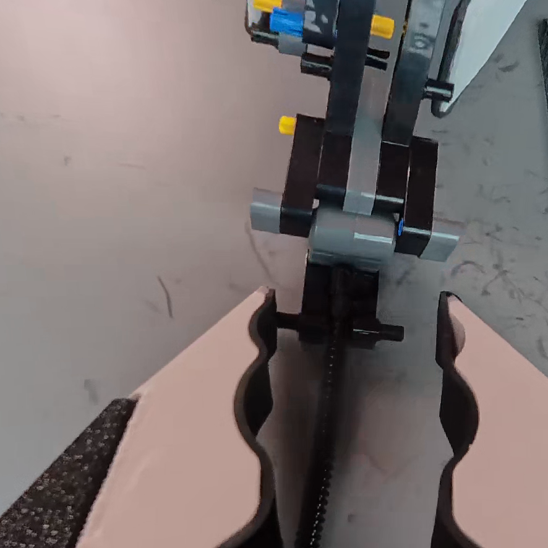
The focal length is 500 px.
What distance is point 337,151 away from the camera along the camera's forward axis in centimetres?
14.1

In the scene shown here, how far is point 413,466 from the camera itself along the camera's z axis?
0.145 metres

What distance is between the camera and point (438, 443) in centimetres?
14.8

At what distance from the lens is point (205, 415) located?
3.58 inches

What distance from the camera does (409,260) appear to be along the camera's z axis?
0.558ft

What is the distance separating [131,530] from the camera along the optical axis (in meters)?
0.070

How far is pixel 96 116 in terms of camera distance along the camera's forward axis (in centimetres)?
18.9

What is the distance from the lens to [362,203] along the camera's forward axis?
0.446 feet

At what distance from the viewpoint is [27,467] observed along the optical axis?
0.149 m
